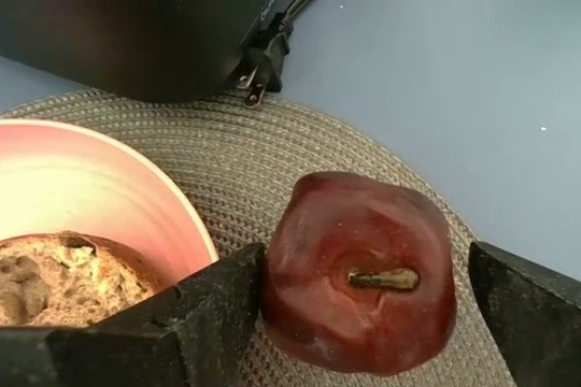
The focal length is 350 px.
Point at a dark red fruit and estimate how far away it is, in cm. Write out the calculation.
Pixel: (356, 273)
Endpoints: (265, 265), (451, 282)
Span in the image = √((451 − 265)² + (282 − 265)²) = 187 px
Physical span ≈ 5.0 cm
Distance = focal length × physical span / span in the image = 350 × 5.0 / 187 = 9.4 cm
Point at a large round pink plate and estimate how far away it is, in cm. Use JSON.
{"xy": [83, 184], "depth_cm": 15.8}
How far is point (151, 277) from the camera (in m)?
0.13
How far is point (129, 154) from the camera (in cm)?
14.3
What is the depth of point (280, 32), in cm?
17.7
